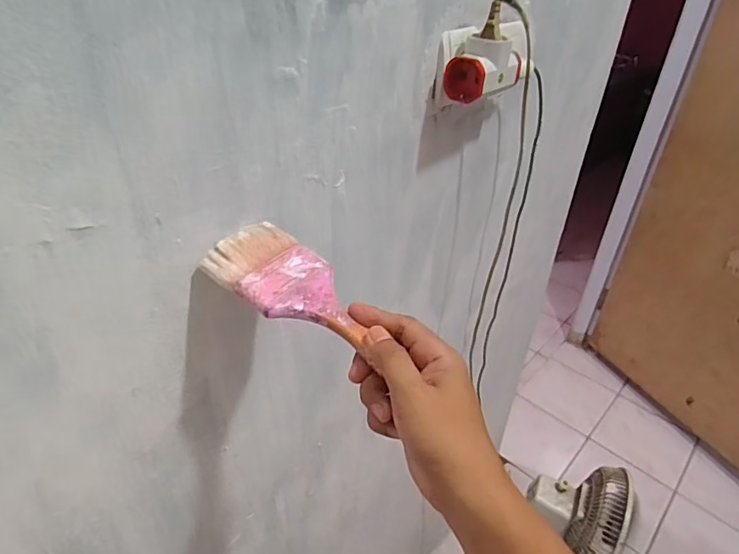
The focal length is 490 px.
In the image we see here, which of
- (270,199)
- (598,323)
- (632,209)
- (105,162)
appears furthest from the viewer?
(598,323)

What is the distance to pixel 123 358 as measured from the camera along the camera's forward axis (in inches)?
15.13

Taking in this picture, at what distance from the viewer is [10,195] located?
0.285m

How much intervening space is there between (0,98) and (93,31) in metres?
0.063

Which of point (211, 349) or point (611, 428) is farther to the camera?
point (611, 428)

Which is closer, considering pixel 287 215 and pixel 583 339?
pixel 287 215

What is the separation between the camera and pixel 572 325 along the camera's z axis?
232.4cm

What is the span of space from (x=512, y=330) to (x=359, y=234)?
794 millimetres

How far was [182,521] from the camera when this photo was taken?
1.735ft

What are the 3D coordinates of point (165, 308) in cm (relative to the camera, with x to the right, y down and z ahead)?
(-16.4, 2.6, 39.5)

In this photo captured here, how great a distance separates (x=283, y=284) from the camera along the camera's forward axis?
1.259 ft

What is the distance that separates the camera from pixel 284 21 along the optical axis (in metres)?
0.373

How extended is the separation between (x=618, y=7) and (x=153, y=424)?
0.958 metres

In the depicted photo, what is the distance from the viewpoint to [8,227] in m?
0.292

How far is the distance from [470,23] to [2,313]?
0.511 m

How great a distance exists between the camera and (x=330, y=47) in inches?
16.30

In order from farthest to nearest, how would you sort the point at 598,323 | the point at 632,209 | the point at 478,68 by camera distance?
the point at 598,323, the point at 632,209, the point at 478,68

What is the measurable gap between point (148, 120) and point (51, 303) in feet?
0.451

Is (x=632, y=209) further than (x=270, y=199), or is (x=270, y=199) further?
(x=632, y=209)

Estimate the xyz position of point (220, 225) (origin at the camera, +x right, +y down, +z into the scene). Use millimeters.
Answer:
(-123, -42, 404)

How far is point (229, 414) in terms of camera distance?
514 mm

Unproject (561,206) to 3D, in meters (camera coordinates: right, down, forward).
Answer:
(0.410, -0.152, 1.042)

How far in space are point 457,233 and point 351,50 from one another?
371 millimetres
